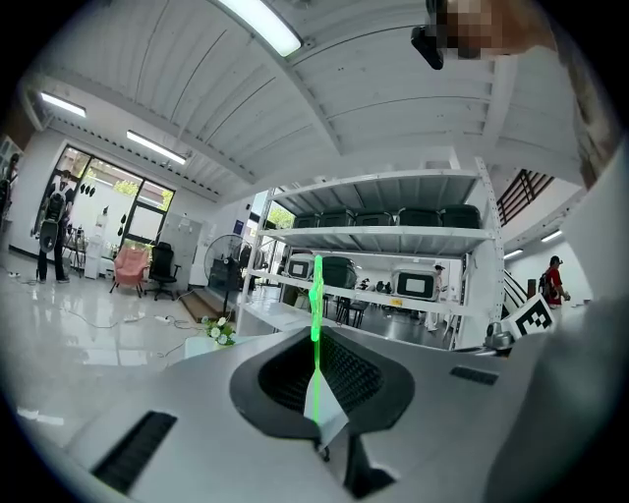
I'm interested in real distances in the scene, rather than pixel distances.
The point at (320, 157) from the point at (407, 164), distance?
1.25 metres.
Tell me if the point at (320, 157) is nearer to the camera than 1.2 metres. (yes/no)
No.
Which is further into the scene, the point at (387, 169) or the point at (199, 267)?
The point at (199, 267).
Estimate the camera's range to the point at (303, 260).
1.34 metres.
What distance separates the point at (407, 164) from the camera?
1.57 metres.
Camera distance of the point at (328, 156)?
2.00 metres.
